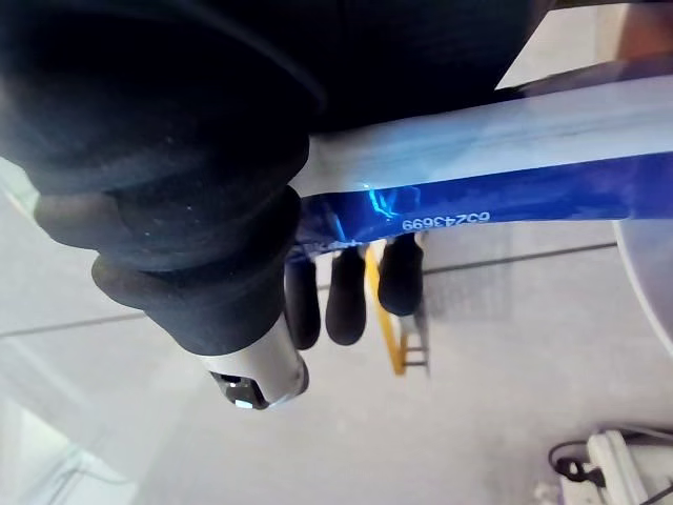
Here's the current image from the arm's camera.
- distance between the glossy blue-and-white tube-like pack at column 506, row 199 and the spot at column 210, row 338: 78mm
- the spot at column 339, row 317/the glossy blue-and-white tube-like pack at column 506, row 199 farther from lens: the spot at column 339, row 317
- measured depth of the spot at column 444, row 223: 95mm
